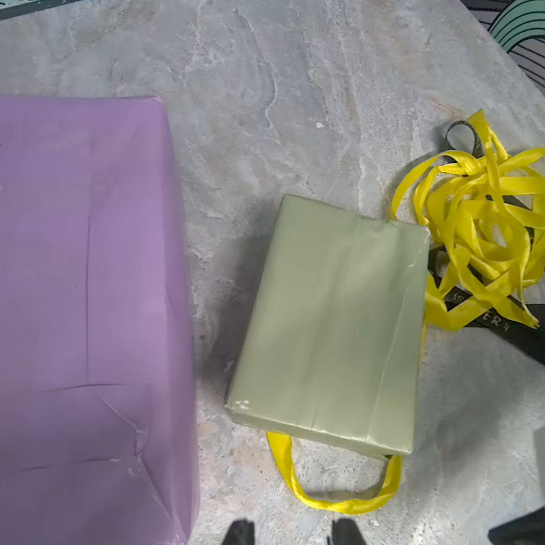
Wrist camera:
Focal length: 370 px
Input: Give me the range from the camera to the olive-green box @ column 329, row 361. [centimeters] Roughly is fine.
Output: It's about 27 centimeters away.
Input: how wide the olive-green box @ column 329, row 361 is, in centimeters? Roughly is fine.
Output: Just about 13 centimeters.
